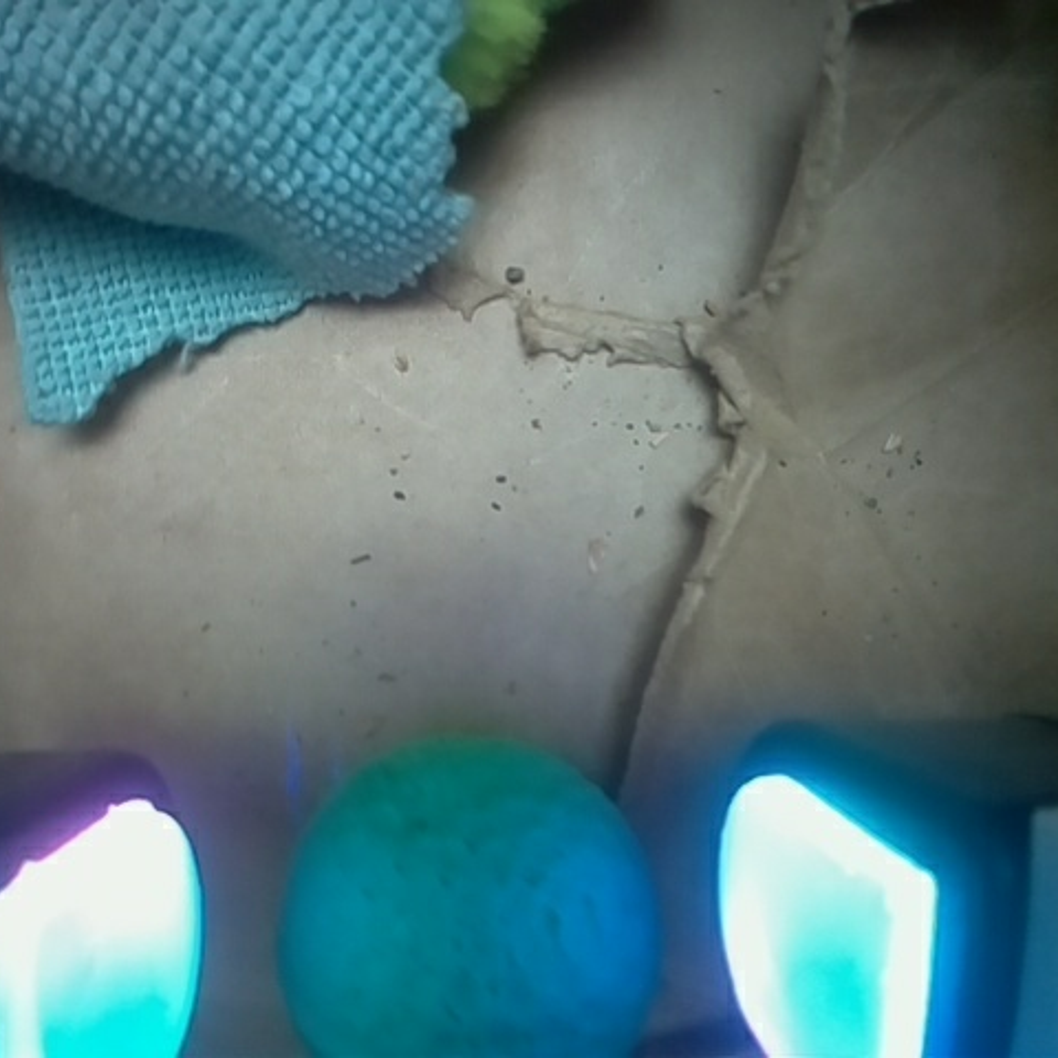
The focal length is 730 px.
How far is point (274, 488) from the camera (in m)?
0.093
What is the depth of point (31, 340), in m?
0.086
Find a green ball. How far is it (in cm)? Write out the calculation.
Position in the image: (470, 913)
Edge pixels: (287, 898), (653, 898)
Size in pixels = 653 - 287 = 366 px
Physical size ≈ 3.5 cm
Distance from the camera = focal length · physical size / size in pixels = 730 · 3.5 / 366 = 7.0 cm
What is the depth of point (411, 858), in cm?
6.6
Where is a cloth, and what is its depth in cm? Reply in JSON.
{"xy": [210, 164], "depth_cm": 6.8}
